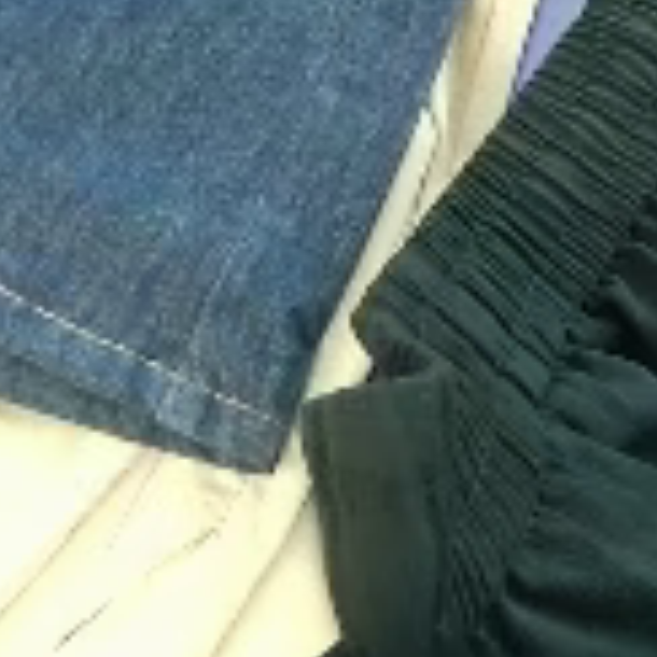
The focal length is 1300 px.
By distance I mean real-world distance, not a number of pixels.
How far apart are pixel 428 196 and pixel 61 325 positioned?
0.378ft

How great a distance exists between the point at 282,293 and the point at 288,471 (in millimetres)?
49

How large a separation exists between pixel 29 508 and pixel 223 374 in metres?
0.062

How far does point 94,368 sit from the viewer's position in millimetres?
343

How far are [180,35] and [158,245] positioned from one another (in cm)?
6.7

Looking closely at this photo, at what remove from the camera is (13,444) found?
0.344m

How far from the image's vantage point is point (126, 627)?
348mm

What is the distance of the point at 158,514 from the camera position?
344 mm

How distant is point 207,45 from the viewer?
382mm

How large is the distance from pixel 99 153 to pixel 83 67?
2.7cm

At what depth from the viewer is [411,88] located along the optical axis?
38.8 cm

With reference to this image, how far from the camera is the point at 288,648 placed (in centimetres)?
34.9

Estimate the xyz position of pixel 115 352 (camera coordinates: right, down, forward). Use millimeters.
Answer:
(-56, 7, 345)

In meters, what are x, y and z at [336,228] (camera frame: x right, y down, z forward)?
(0.002, -0.028, 0.368)

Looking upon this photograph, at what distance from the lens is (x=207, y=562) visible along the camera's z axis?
13.57 inches

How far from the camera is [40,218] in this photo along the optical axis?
35.3cm

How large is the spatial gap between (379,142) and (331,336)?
59 millimetres

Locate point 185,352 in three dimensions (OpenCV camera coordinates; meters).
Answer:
(-0.038, 0.007, 0.348)
